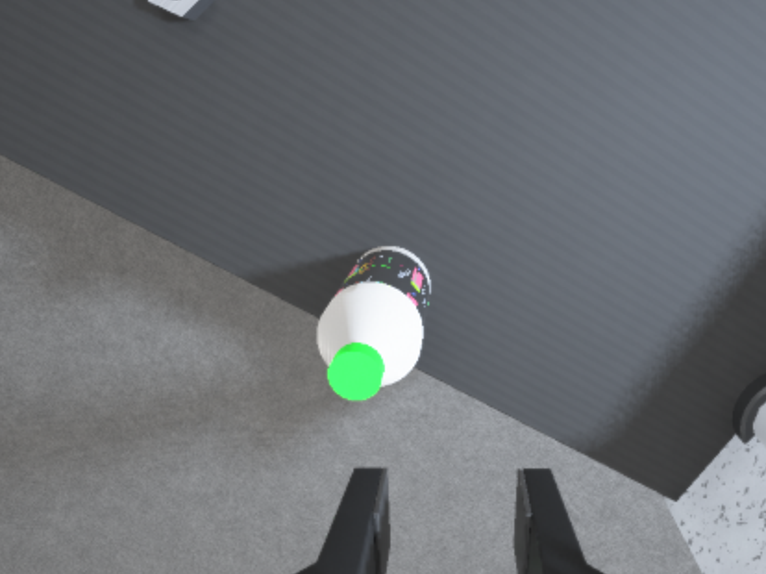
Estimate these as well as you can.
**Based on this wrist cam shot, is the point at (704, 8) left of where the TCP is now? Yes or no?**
No.

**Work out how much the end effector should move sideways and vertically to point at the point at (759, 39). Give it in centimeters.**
Move the gripper 21.8 centimeters right and 14.8 centimeters up.

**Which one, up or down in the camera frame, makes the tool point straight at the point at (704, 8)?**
Nudge it up.

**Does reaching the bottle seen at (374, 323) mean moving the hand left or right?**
That's left.

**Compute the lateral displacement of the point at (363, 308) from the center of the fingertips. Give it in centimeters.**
Best guess: 5.5 centimeters left.

